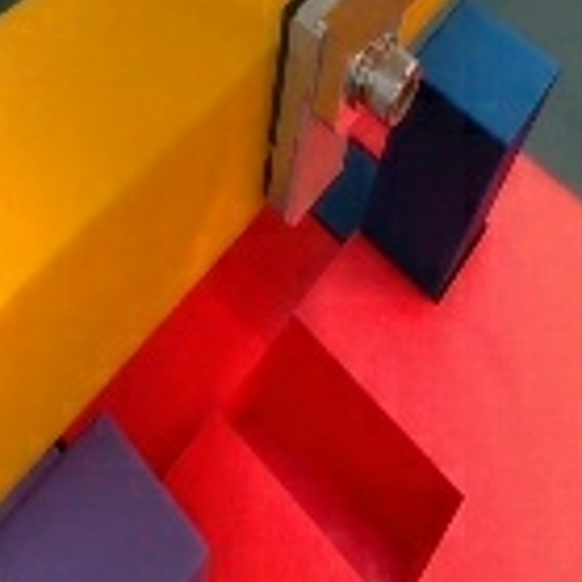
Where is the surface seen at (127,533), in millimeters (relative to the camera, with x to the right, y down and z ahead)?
(-29, 33, 117)

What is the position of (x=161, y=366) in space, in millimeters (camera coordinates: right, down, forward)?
(-41, 18, 203)

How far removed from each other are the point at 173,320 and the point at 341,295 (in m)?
0.05

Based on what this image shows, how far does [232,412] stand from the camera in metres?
0.21

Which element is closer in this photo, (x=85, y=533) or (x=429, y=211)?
(x=85, y=533)

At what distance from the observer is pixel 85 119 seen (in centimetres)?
9.6

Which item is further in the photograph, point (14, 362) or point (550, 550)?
point (550, 550)

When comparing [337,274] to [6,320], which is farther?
[337,274]

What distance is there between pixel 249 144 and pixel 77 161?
1.41 inches

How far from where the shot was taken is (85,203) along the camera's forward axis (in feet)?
0.29

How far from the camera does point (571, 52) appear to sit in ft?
1.18

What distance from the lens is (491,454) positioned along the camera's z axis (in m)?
0.20

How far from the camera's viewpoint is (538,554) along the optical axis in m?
0.19

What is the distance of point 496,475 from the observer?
7.71 inches

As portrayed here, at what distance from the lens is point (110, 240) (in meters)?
0.10

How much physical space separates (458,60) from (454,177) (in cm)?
2.4

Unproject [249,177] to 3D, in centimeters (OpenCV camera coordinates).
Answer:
(-0.8, -1.6, 12.5)

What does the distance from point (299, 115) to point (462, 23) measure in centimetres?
9.2

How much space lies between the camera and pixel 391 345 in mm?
207

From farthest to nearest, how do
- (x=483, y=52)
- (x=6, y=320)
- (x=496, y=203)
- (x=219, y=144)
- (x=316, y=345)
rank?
(x=496, y=203)
(x=316, y=345)
(x=483, y=52)
(x=219, y=144)
(x=6, y=320)

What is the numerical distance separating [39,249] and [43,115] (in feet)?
0.07

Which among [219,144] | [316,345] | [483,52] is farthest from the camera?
[316,345]

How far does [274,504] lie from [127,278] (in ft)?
0.30
